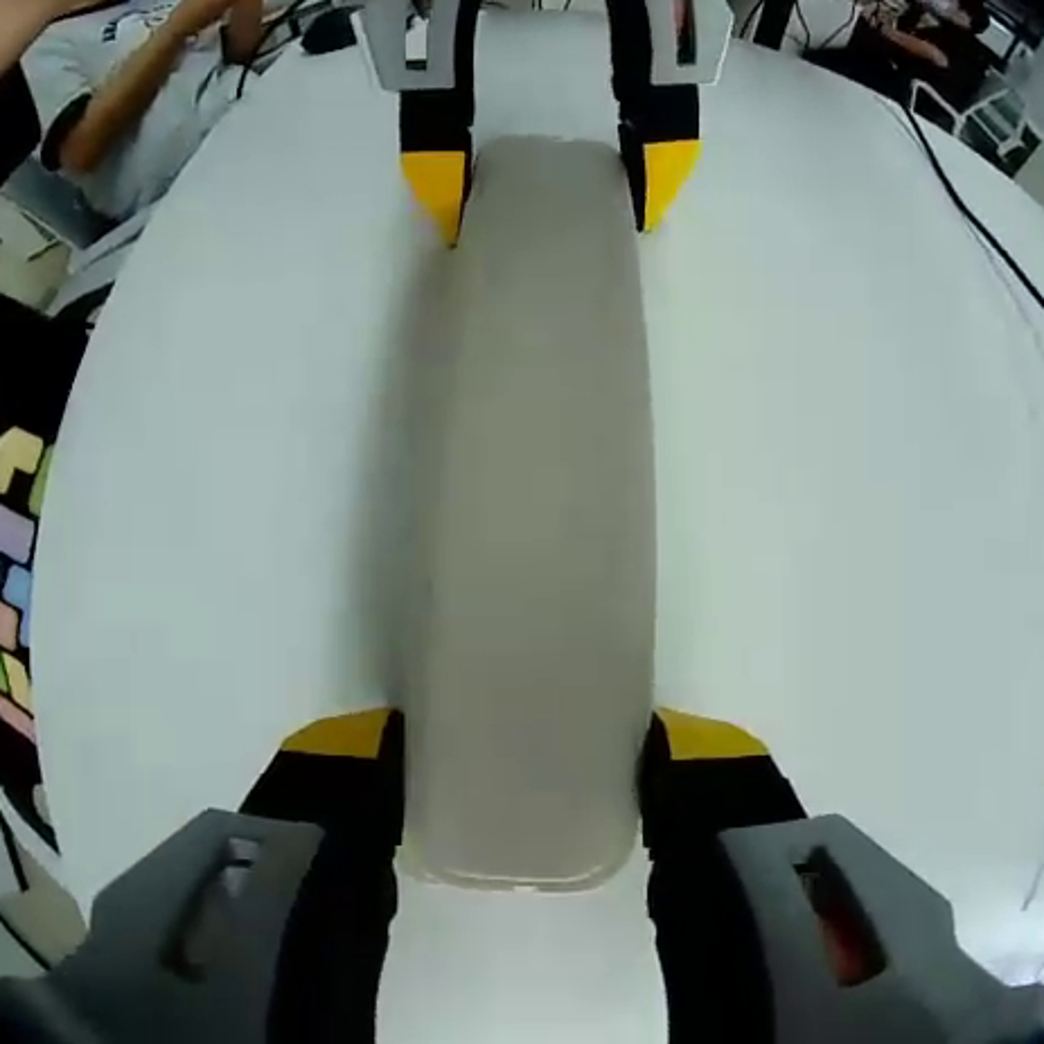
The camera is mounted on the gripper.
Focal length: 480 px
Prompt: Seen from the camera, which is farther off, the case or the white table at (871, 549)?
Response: white table

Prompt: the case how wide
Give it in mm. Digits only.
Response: 50

